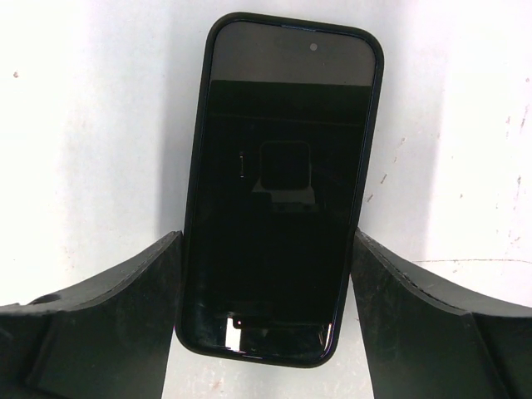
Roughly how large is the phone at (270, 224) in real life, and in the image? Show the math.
Actual size ≈ 15.4 cm
Opposite edges: (251, 360), (299, 21)
Apparent size = sqrt((299 - 251)^2 + (360 - 21)^2) = 342 px
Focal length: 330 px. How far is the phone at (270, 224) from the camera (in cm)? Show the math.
Distance = focal length * actual size / apparent size = 330 * 15.4 / 342 = 14.9 cm
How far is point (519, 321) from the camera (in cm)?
4.6
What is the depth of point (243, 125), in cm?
14.2
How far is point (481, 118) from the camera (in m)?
0.15
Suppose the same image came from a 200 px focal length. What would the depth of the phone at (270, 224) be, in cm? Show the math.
Distance = focal length * actual size / apparent size = 200 * 15.4 / 342 = 9.0 cm
